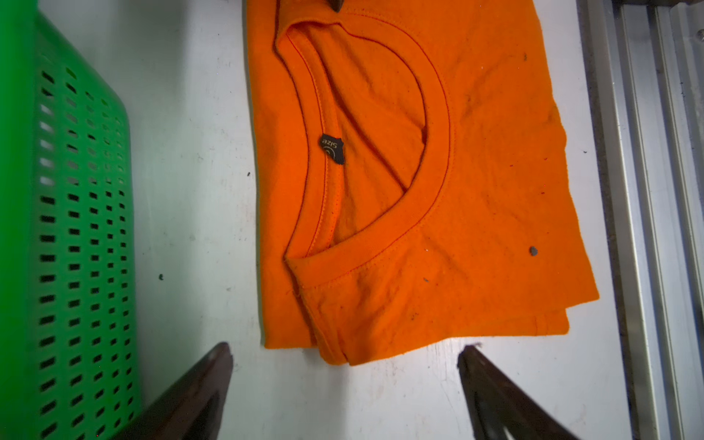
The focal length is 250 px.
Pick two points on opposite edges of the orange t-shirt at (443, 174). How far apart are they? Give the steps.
True size ~ 21.5 cm
Endpoints: (258, 184), (566, 168)
Size in pixels = sqrt((566 - 258)**2 + (184 - 168)**2) = 308 px
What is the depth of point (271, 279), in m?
0.15
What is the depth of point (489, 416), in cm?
8.1
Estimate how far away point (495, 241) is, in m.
0.16
